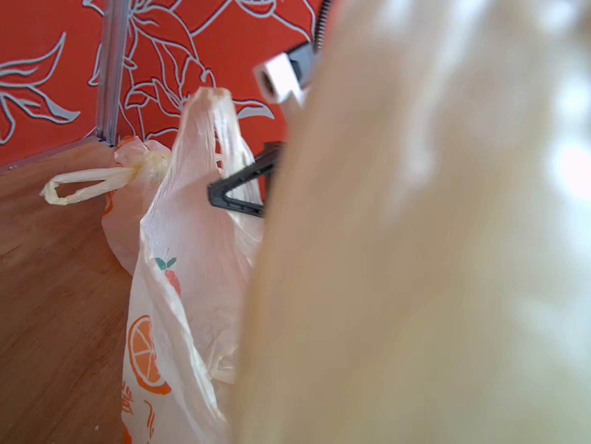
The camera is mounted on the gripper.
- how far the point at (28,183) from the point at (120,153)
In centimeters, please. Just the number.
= 25
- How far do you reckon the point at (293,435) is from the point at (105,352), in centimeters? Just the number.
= 38
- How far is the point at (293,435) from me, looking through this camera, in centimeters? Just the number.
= 6
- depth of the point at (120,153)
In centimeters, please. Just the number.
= 37
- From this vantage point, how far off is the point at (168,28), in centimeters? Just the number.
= 58
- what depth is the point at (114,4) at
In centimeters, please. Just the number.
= 54
